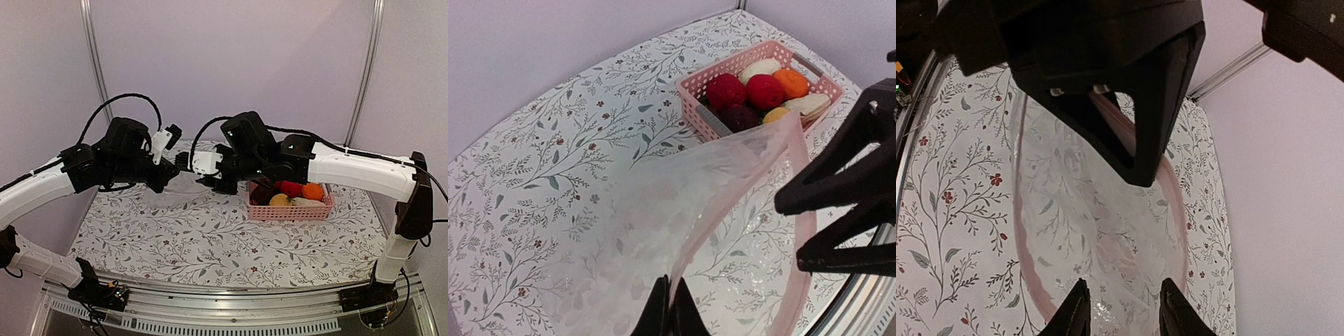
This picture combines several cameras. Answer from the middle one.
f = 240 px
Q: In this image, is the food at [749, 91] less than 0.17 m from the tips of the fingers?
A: No.
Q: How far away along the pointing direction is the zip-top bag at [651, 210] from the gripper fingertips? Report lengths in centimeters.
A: 24.0
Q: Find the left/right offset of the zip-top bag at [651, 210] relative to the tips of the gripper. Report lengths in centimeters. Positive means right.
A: -3.0
